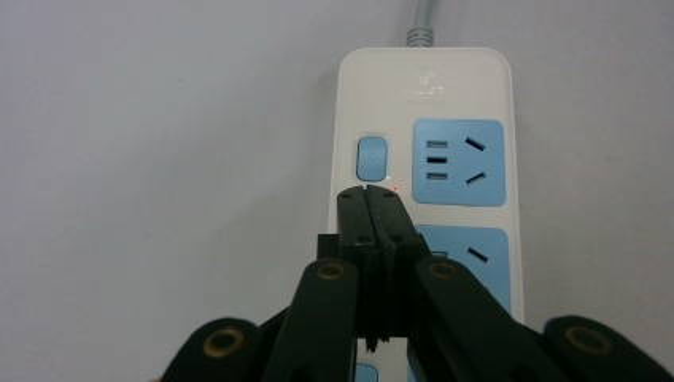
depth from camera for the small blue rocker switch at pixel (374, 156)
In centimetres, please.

13.9

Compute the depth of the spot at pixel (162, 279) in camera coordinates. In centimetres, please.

16.4

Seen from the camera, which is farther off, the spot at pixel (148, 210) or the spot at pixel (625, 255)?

spot at pixel (148, 210)

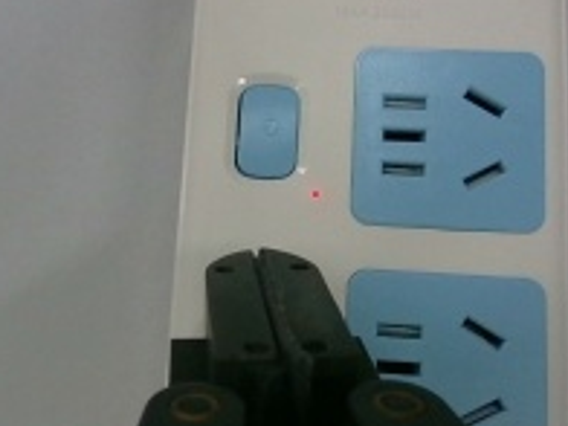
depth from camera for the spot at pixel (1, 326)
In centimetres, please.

13.9

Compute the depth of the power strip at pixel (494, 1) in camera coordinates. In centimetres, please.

13.1

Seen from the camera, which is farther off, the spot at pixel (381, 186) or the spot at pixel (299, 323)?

spot at pixel (381, 186)

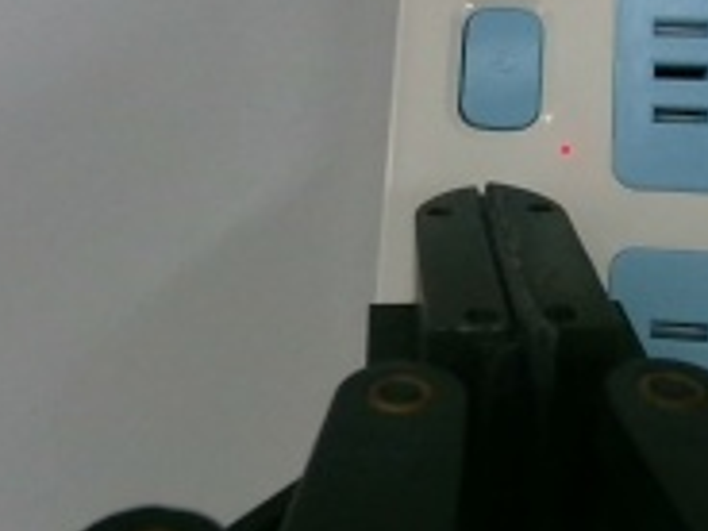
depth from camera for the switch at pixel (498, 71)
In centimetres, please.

12.0

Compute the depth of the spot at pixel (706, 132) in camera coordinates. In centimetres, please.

11.2

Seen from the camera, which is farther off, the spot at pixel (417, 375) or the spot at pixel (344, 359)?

spot at pixel (344, 359)

